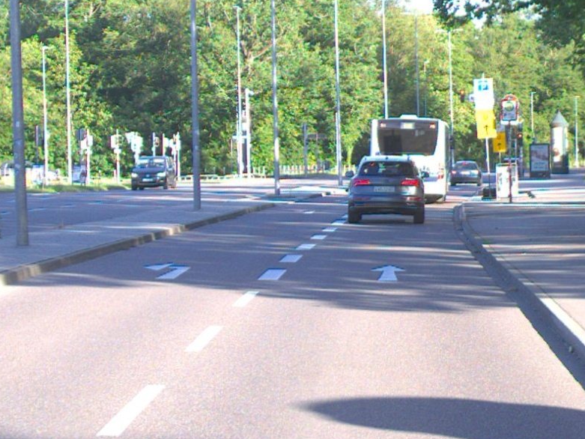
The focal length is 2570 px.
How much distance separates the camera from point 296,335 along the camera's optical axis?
21.9 m

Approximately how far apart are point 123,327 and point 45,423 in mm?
7794

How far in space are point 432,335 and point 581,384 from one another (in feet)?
15.5

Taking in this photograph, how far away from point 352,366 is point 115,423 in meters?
4.12

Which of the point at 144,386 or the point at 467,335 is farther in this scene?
the point at 467,335

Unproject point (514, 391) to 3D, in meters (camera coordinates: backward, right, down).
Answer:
(-16.84, 1.46, 1.12)

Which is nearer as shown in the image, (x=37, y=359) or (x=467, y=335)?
(x=37, y=359)

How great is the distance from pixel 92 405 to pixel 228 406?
837 millimetres

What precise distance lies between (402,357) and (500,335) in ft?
9.36

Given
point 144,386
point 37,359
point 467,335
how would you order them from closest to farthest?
1. point 144,386
2. point 37,359
3. point 467,335

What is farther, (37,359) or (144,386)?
(37,359)

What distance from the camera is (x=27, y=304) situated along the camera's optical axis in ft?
86.7

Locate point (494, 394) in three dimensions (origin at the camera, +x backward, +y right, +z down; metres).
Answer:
(-16.77, 1.32, 1.13)

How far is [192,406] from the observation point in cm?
1590

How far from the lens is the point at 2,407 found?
15.7 metres

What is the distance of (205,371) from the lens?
60.5 ft

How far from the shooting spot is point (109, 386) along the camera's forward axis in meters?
17.0

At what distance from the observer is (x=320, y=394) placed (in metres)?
16.7

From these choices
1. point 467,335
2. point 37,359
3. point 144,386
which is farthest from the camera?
point 467,335

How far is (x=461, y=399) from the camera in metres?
16.3

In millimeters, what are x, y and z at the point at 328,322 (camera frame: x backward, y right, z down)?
(-23641, 331, 943)

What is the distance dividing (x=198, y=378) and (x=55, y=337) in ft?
13.1

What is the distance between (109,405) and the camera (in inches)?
626
